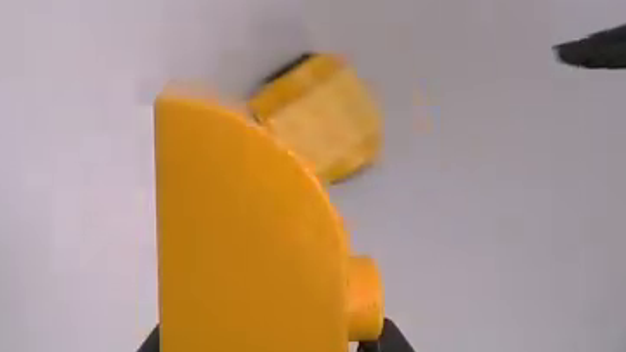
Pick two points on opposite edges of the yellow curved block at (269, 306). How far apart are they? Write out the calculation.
Real size ≈ 2.6 cm
Edges: (161, 309), (380, 303)
Size in the image = sqrt((380 - 161)^2 + (309 - 303)^2) = 219 px
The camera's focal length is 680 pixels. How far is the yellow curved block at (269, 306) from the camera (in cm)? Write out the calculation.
Distance = focal length * real size / size in the image = 680 * 2.6 / 219 = 8.1 cm
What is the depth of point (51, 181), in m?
0.283
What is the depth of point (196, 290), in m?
0.076
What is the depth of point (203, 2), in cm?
33.2
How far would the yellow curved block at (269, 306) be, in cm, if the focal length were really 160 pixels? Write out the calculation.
Distance = focal length * real size / size in the image = 160 * 2.6 / 219 = 1.9 cm
